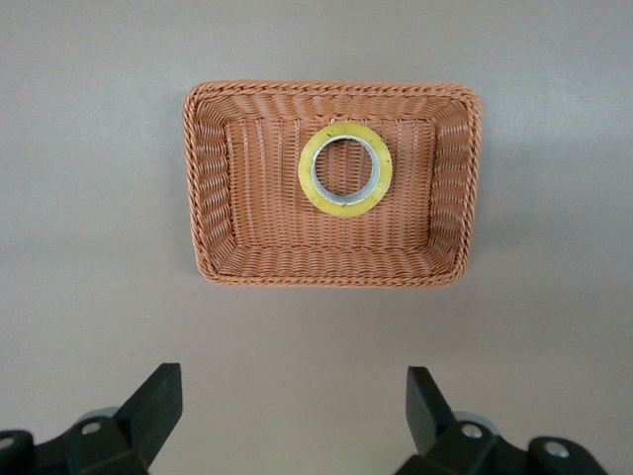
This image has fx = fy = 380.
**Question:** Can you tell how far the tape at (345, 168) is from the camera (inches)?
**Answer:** The tape at (345, 168) sits about 20.3 in away.

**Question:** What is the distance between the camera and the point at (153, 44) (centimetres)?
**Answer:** About 47.8 cm from the camera.

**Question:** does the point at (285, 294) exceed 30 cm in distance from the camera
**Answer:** Yes

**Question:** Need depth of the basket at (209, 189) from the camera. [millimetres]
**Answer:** I'd say 489 mm.

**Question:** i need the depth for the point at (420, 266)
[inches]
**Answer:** 20.3 in.

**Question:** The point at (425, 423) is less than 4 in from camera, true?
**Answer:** No

